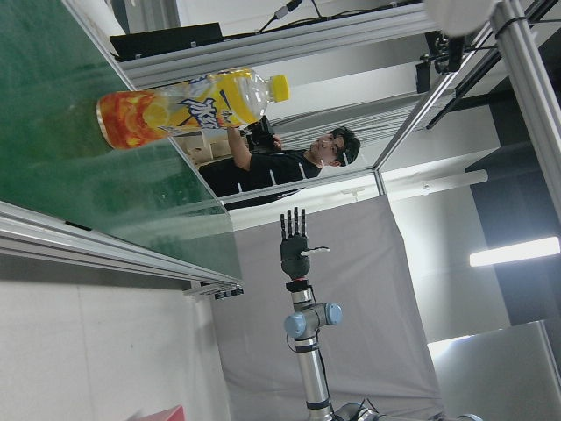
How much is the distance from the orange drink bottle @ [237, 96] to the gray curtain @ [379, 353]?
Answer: approx. 164.1 centimetres
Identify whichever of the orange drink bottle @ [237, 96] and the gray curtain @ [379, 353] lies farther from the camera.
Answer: the gray curtain
